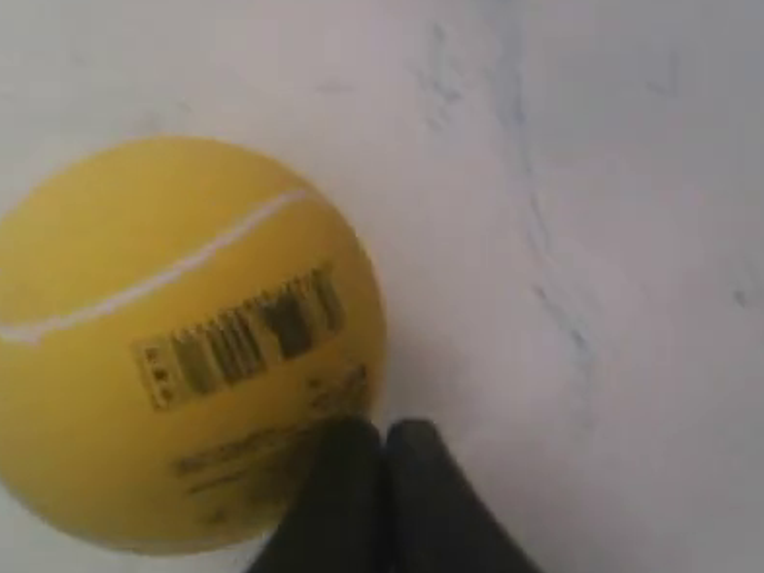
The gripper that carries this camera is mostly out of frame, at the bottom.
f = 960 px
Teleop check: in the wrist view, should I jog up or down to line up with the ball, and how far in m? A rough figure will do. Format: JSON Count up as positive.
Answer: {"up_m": 0.03}
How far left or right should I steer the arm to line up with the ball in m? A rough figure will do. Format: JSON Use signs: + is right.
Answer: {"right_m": -0.02}
